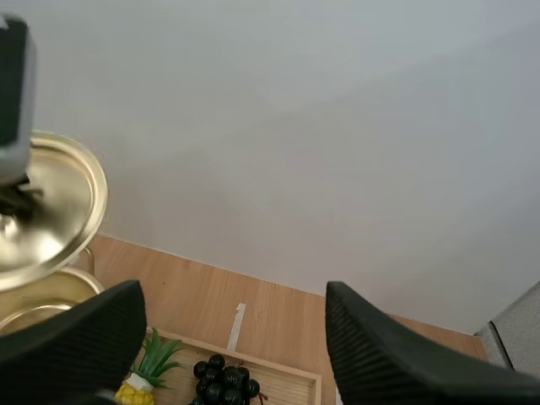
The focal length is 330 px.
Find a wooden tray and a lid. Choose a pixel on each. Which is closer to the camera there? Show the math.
Wooden tray: pixel (285, 384), depth ≈ 44.1 cm
Lid: pixel (40, 240), depth ≈ 30.7 cm
Compare the depths: 30.7 < 44.1
Closer: lid
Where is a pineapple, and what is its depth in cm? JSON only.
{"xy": [136, 390], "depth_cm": 35.1}
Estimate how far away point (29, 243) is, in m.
0.304
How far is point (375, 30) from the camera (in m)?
0.315
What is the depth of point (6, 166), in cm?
17.9
